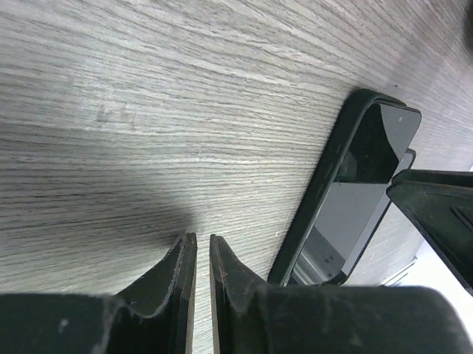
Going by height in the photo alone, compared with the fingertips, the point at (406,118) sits higher.
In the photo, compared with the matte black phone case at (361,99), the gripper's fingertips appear lower.
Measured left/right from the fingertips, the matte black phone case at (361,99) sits 9.1 cm to the right.
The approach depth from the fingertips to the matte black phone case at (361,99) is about 8.0 cm.
